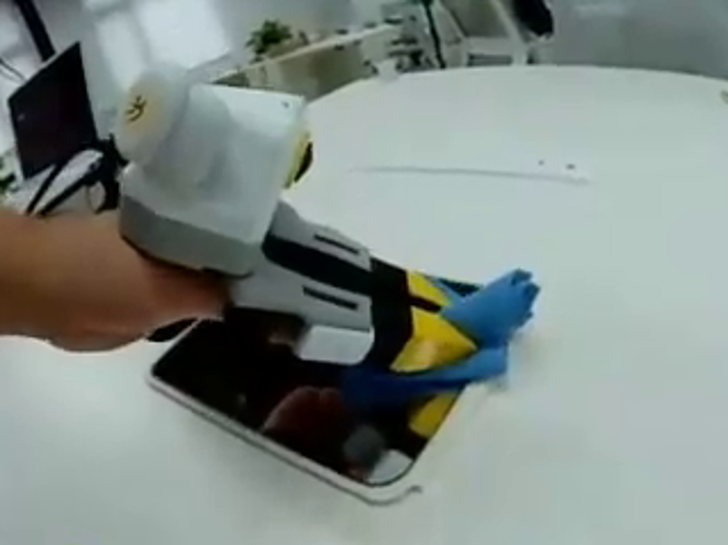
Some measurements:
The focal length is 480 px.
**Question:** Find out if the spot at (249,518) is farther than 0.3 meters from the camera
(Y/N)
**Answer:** N.

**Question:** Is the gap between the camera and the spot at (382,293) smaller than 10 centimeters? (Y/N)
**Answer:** N.

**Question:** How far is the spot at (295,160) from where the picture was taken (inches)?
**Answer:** Approximately 7 inches.

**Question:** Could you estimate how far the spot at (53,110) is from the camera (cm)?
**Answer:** Approximately 79 centimeters.

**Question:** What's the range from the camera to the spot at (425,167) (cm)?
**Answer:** Approximately 54 centimeters.

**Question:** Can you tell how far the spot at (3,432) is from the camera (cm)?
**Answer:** Approximately 33 centimeters.

